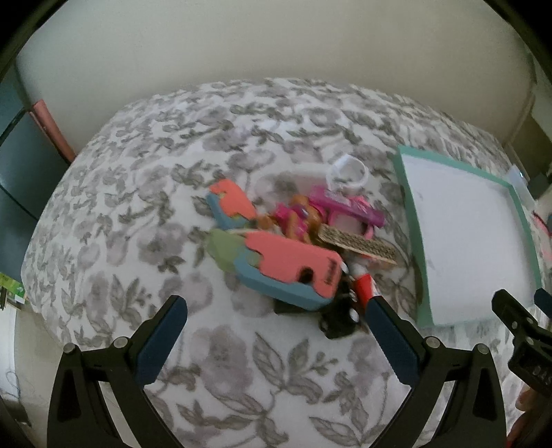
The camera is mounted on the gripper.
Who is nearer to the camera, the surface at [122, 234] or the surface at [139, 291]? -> surface at [139, 291]
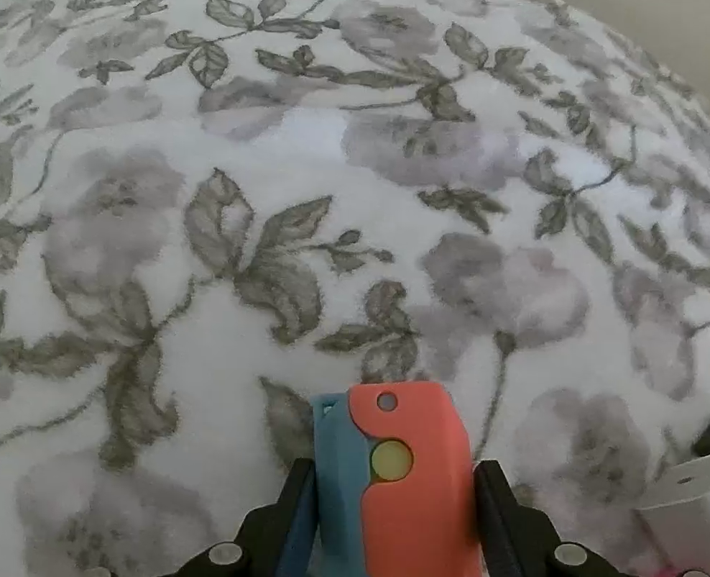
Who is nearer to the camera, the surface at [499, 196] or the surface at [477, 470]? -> surface at [477, 470]
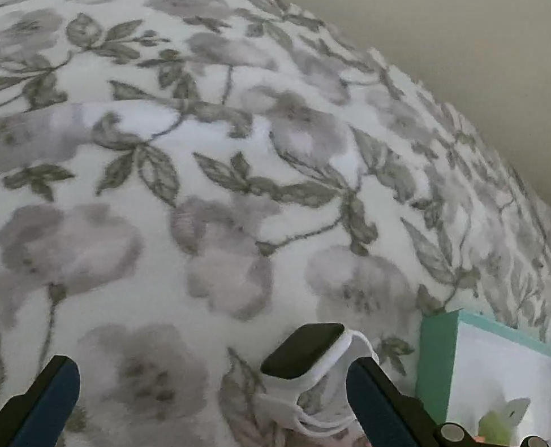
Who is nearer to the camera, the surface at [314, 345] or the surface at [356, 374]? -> surface at [356, 374]
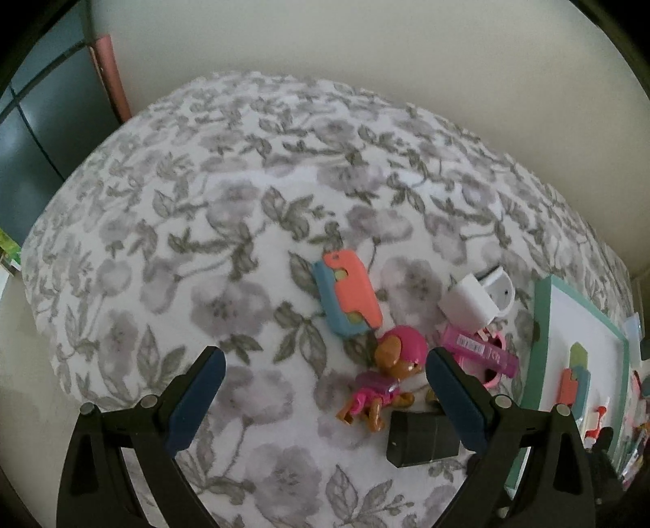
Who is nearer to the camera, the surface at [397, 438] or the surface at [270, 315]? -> surface at [397, 438]
